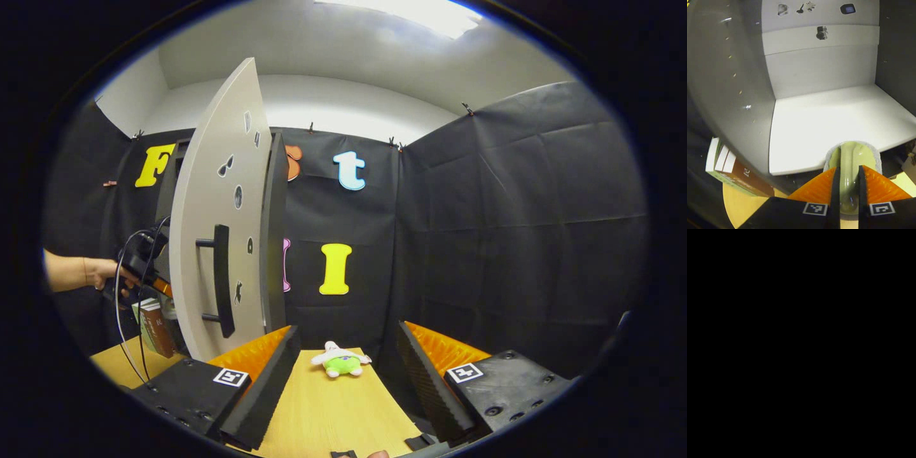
In the real scene, the cabinet @ (827,117) and pixel (769,128) are separated by 15.0cm, point to point.
Out of pixel (757,64) and pixel (850,85), closest to the camera is pixel (757,64).
The distance between the lens and the cabinet @ (827,117) is 35.7cm.
The front-to-back separation from pixel (793,202) back to pixel (769,128) is 26.2cm.
Between pixel (832,177) and pixel (883,108), the object deeper in the scene is pixel (883,108).
